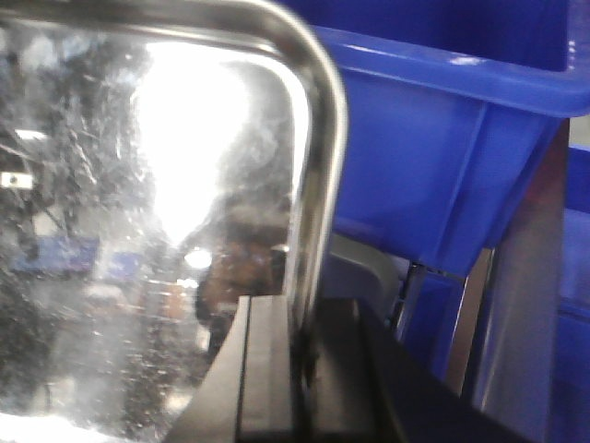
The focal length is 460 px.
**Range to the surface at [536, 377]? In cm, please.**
25.8 cm.

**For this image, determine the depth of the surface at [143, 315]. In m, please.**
0.156 m.

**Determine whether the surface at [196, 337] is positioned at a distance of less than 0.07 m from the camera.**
No.

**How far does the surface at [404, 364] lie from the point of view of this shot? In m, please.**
0.085 m.

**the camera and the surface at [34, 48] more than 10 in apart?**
No.

